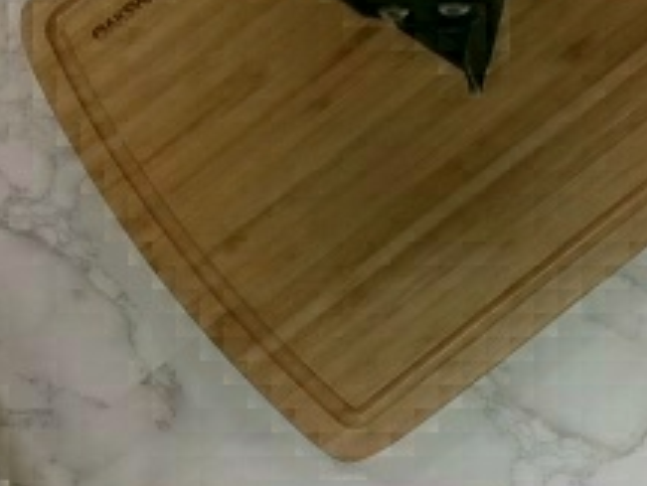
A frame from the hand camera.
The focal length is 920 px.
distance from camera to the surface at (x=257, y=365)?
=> 0.446 m.
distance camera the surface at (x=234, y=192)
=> 0.461 m.
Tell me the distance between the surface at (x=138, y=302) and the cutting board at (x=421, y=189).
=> 0.155 m.
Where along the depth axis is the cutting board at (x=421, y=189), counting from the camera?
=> 0.447 m.
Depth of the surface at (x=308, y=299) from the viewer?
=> 0.447 m.
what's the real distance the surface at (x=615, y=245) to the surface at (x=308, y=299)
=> 0.150 m.
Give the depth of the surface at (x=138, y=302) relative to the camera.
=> 0.481 m.
